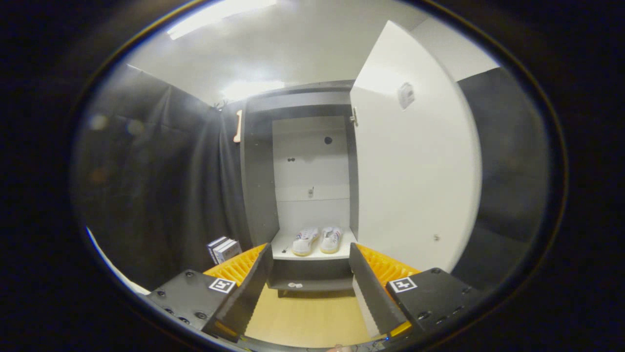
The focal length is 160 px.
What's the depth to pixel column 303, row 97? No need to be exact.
Approximately 46cm.
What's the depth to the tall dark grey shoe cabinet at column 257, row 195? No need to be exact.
Approximately 52cm.
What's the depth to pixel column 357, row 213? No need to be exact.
Approximately 58cm.
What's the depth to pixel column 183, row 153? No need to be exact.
Approximately 69cm.
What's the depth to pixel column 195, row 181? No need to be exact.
Approximately 77cm.
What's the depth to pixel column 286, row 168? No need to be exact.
Approximately 74cm.
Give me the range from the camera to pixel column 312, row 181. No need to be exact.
The camera is 74cm from pixel column 312, row 181.
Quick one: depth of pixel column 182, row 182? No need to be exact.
68cm or so.
